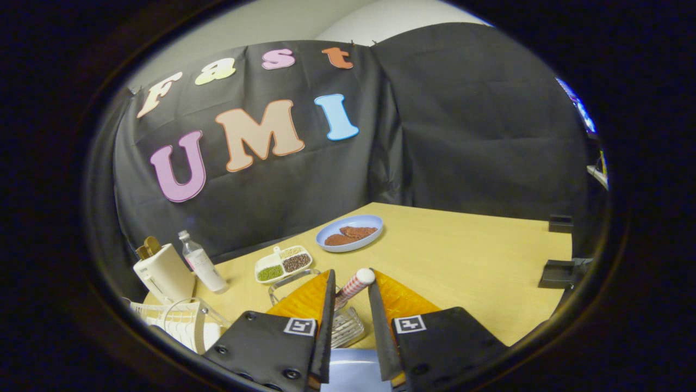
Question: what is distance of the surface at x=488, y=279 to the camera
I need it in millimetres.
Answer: Looks like 199 millimetres.

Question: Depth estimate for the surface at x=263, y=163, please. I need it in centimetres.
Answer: Estimated at 70.2 centimetres.

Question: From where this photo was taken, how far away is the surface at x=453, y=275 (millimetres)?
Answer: 247 millimetres.

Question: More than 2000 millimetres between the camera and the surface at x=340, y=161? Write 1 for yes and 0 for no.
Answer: 0

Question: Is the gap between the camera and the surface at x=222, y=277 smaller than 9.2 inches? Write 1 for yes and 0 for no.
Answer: 0

